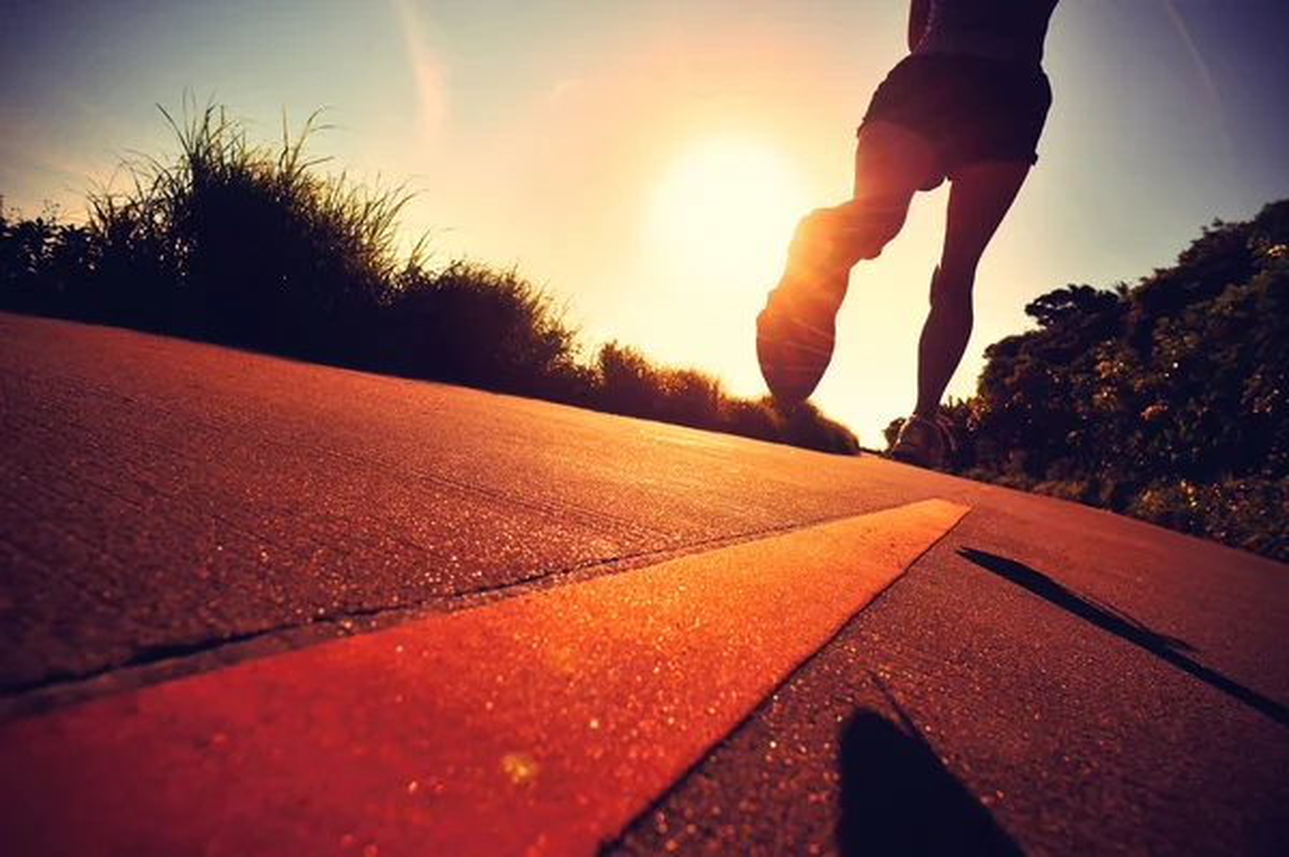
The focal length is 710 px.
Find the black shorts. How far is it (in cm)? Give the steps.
Pixel: (965, 108)
Endpoints: (873, 95), (1045, 119)
Apparent size = √((1045 - 873)² + (119 - 95)²) = 174 px
True size ≈ 37.0 cm
Depth = focal length × true size / apparent size = 710 × 37.0 / 174 = 151.0 cm
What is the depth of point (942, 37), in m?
1.527
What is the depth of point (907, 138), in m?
1.521
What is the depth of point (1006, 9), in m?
1.496
